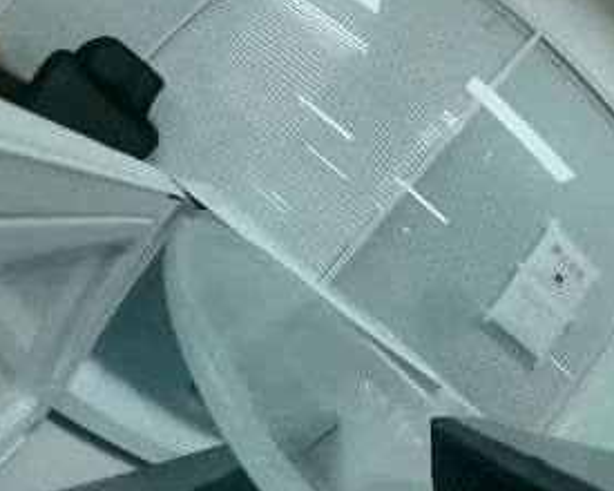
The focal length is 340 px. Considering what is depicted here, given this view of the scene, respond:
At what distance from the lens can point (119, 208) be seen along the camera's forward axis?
0.17 m

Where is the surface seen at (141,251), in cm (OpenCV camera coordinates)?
(-12.7, 0.4, 25.5)

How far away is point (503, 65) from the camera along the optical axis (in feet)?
3.60

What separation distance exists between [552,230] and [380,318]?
0.73 meters

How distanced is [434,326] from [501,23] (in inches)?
49.83

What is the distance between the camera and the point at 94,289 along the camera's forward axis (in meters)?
0.23

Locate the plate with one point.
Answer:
(307, 407)

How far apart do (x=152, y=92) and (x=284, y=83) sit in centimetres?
44.6

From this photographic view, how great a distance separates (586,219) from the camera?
1.04 meters

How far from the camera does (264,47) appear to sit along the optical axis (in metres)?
1.17

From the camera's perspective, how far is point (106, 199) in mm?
156

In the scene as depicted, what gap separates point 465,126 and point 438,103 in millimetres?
127

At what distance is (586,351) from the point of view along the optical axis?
3.299 feet

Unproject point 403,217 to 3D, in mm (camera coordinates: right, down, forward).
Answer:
(318, -96, 1094)

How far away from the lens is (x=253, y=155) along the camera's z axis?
1.14 metres
